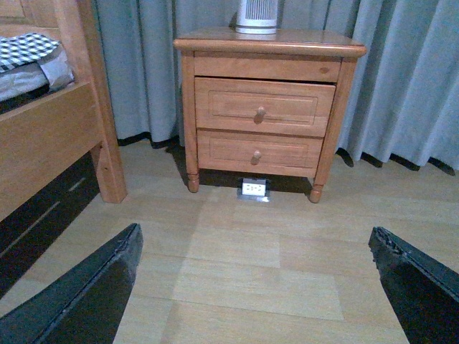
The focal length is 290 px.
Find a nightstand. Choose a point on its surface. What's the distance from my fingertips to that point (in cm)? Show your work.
Where the fingertips would meet: pixel (254, 236), depth ≈ 10.2 cm
Nightstand: pixel (265, 96), depth ≈ 78.7 cm
Ahead = object depth - fingertip depth = 78.7 - 10.2 = 68.5 cm
Right of the fingertips ≈ 9.1 cm
Down from the fingertips ≈ -24.1 cm
Total distance = sqrt(ahead^2 + right^2 + down^2) = sqrt(68.5^2 + 9.1^2 + (-24.1)^2) = 73.2 cm
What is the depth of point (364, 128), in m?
1.079
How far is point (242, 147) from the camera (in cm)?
89.0
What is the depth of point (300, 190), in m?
1.033
